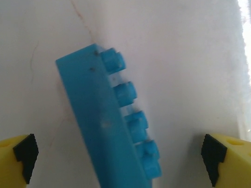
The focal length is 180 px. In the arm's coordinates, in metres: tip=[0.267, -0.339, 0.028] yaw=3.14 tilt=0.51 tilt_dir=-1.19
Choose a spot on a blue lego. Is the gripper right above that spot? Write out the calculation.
Blue lego: pixel (101, 118)
Going straight down, the gripper lands at: (118, 144)
Error right in the image: about -0.004 m
Error up in the image: about 0.016 m
Image right, in the arm's axes = (cos(yaw), sin(yaw)) = (cos(3.14), sin(3.14)) = (-1.000, 0.002)
Image up, in the arm's axes = (-sin(yaw), cos(yaw)) = (-0.002, -1.000)
Move = error right * image right + error up * image up = -0.004 * (-1.000, 0.002) + 0.016 * (-0.002, -1.000) = (0.004, -0.016) m
Goal = tip + move = (0.267, -0.339) + (0.004, -0.016) = (0.271, -0.355) m
Length of the move = sqrt(0.004^2 + (-0.016)^2) = 0.016 m
Lined up (within 0.02 m)? 0.016 < 0.02, so yes
